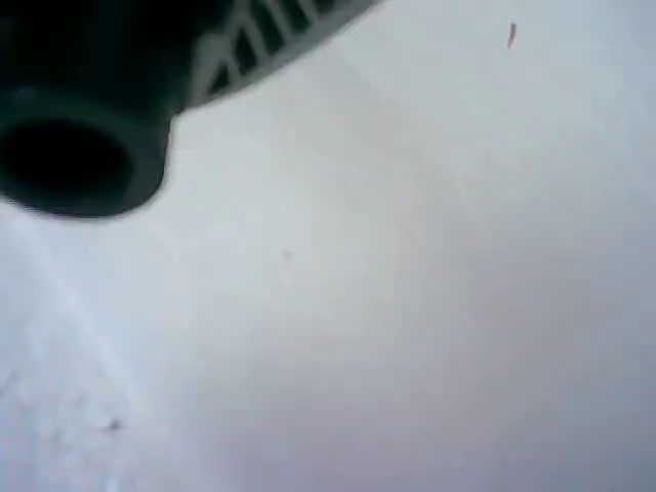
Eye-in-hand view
Depth estimate for pixel (523, 122), please.
[A] 187 mm [B] 272 mm
Answer: A
What's the as-the-crow-flies distance from pixel (489, 78) to pixel (523, 122)?
[A] 2 mm [B] 5 mm [C] 10 mm [D] 23 mm
Answer: D
What is the direct line distance between pixel (522, 59) and pixel (502, 75)?
Answer: 9 mm
Looking at this photo, what's the depth of pixel (443, 134)?
[A] 101 mm [B] 191 mm
Answer: B
